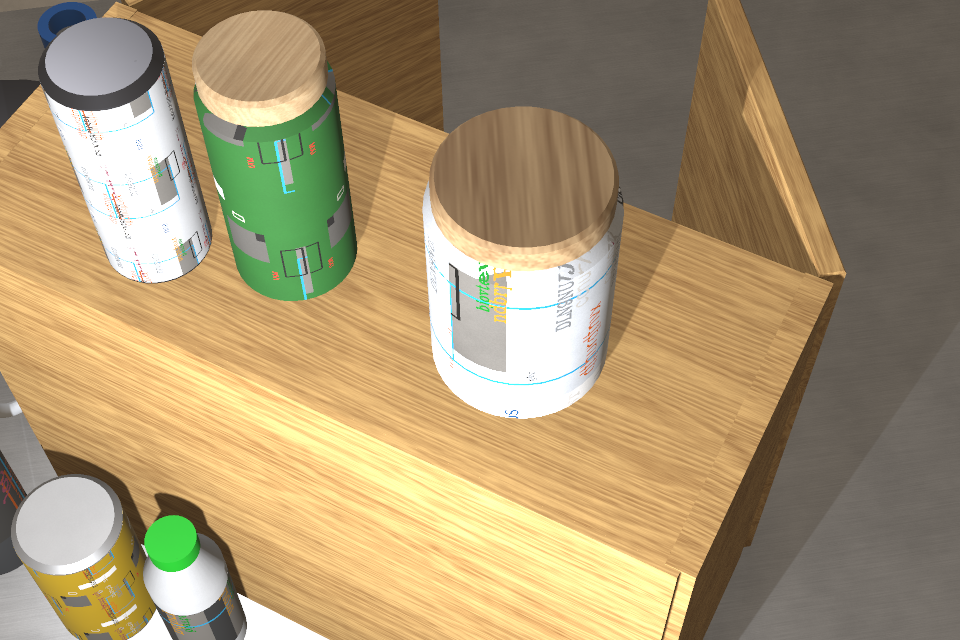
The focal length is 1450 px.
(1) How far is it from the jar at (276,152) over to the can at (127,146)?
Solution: 6.9 centimetres.
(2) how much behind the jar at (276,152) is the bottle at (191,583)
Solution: 24.5 centimetres.
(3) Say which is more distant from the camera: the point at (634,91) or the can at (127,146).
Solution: The point at (634,91).
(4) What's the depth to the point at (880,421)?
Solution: 103.1 centimetres.
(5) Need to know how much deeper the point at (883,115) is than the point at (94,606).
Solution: 30.1 centimetres.
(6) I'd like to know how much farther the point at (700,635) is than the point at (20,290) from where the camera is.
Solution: 15.7 centimetres.
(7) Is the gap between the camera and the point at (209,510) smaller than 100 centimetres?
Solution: Yes.
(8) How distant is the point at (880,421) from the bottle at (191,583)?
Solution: 49.7 centimetres.
